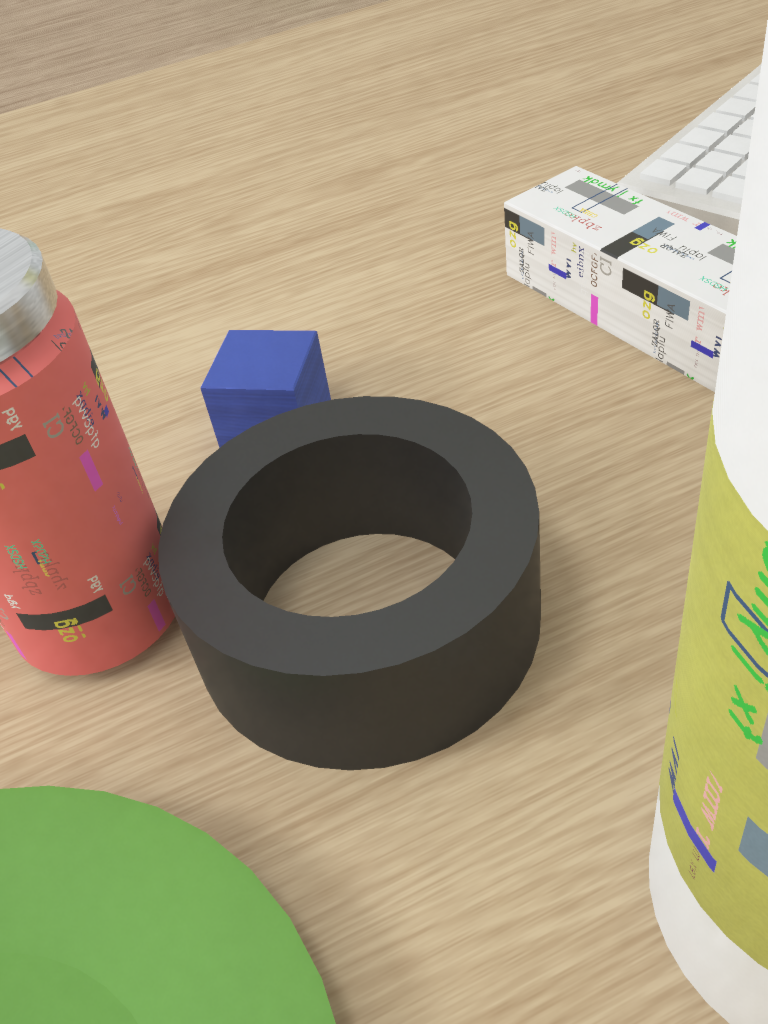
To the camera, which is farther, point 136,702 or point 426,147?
point 426,147

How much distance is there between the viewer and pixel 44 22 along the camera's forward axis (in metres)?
2.802

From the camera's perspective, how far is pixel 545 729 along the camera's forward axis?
0.298 m

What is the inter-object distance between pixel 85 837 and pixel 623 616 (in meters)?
0.176

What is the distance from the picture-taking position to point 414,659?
263mm

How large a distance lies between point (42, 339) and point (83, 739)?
129mm

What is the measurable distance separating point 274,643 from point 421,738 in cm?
5.3

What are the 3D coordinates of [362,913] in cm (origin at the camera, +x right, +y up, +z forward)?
(-0.6, -10.6, 26.6)

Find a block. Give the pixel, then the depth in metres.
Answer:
(262,378), 0.375 metres

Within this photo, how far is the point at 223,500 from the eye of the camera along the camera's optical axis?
0.314 meters

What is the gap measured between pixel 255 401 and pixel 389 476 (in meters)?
0.068

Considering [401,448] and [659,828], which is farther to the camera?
[401,448]

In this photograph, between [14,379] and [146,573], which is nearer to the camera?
[14,379]

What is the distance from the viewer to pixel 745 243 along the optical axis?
128 millimetres

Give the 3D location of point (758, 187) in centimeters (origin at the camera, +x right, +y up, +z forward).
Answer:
(4.5, 3.9, 12.1)

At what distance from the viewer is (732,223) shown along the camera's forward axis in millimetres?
460

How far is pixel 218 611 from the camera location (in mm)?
282

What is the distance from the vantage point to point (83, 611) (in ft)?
1.005
